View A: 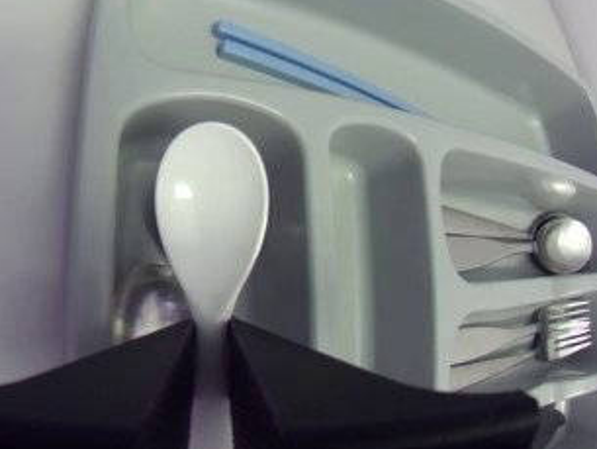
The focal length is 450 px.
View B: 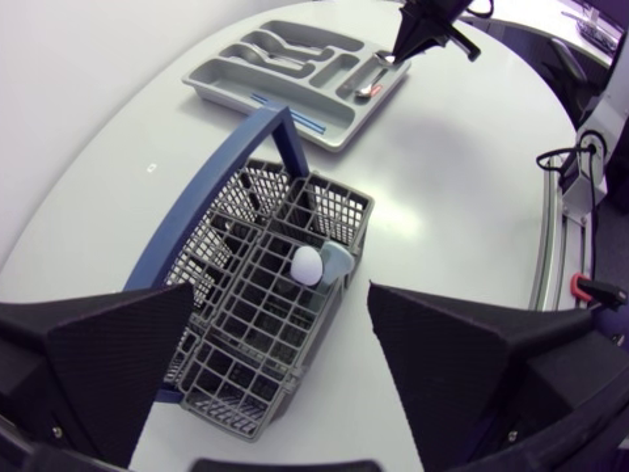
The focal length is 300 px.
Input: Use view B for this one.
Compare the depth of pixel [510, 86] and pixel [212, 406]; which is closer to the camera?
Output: Pixel [212, 406].
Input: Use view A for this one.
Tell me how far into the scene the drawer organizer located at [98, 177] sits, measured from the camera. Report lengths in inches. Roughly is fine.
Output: 4 inches.
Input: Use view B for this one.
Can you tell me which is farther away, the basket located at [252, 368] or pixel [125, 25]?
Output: Pixel [125, 25].
